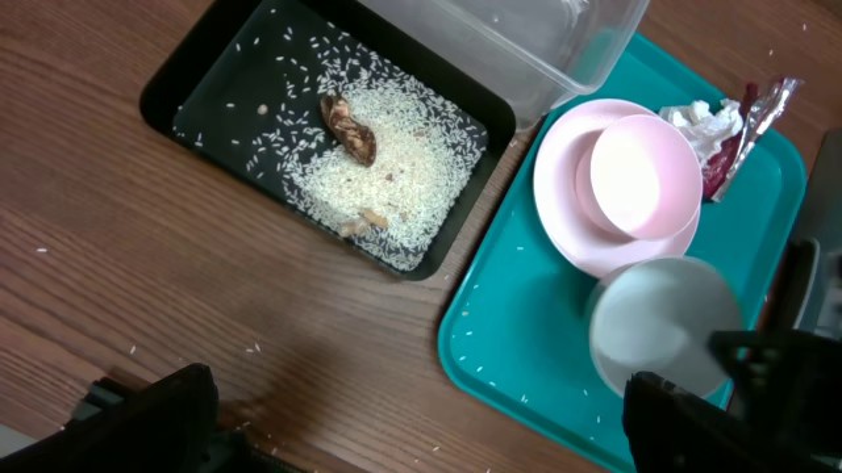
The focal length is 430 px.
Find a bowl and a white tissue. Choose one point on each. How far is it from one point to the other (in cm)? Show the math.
Bowl: pixel (638, 172), depth ~ 43.4 cm
White tissue: pixel (705, 129), depth ~ 42.4 cm
Gap across the image ~ 7.6 cm
Depth gap = 43.4 - 42.4 = 1.0 cm
Distance = sqrt(gap across the image**2 + depth gap**2) = sqrt(7.6**2 + 1.0**2) = 7.7 cm
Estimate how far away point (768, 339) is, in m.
0.274
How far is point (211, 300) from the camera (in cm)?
35.5
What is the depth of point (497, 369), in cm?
39.7
